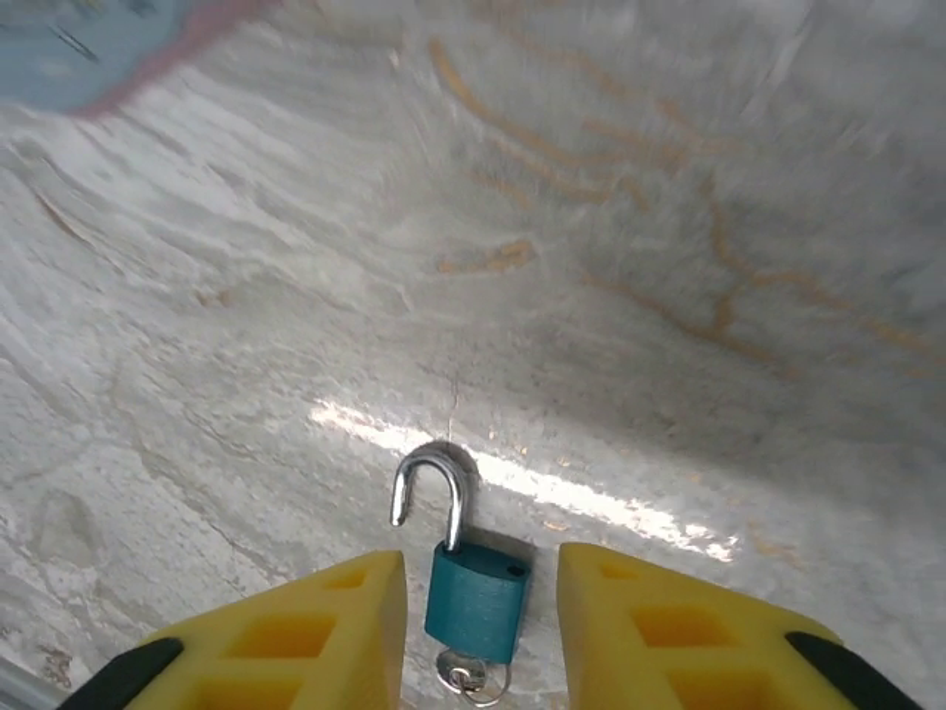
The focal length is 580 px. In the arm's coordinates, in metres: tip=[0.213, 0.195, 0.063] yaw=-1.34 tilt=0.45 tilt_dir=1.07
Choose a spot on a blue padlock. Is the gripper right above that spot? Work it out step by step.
Blue padlock: pixel (478, 583)
Spot straight below the gripper: (548, 473)
Gap right in the image ≈ -0.015 m
Gap up in the image ≈ -0.025 m
Image right, in the arm's axes = (cos(yaw), sin(yaw)) = (cos(-1.34), sin(-1.34)) = (0.229, -0.973)
Image up, in the arm's axes = (-sin(yaw), cos(yaw)) = (0.973, 0.229)
Move = gap right × image right + gap up × image up = -0.015 × (0.229, -0.973) + (-0.025) × (0.973, 0.229) = (-0.028, 0.009) m
New position = tip + move = (0.213, 0.195) + (-0.028, 0.009) = (0.185, 0.204) m
Length of the move = √((-0.028)² + 0.009²) = 0.029 m
Lined up (within 0.02 m)? 0.029 ≥ 0.02, so no
